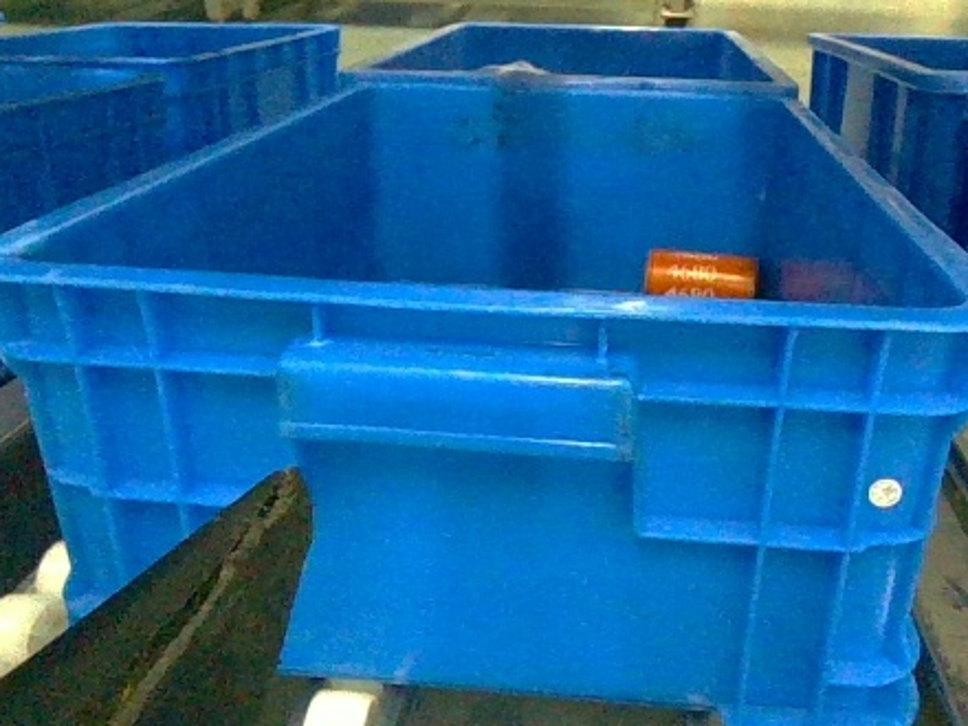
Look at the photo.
* **Camera frame vertical offset sign from the gripper axis for the large blue crate near (597, 489):** Down
* **fingertip plane to the large blue crate near (597, 489):** 134 mm
